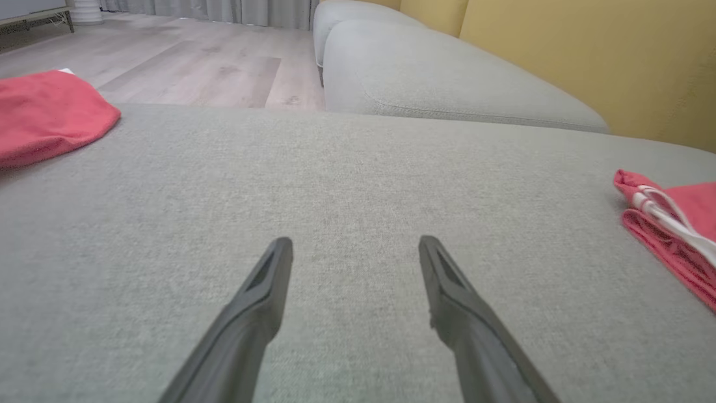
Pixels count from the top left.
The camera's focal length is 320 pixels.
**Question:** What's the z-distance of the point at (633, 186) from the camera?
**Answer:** 23.9 cm

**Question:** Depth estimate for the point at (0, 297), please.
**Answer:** 13.3 cm

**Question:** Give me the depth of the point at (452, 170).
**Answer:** 26.9 cm

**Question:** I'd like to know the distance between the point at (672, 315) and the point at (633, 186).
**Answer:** 10.7 cm

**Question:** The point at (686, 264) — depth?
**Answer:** 19.9 cm

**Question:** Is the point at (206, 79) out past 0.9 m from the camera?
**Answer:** yes

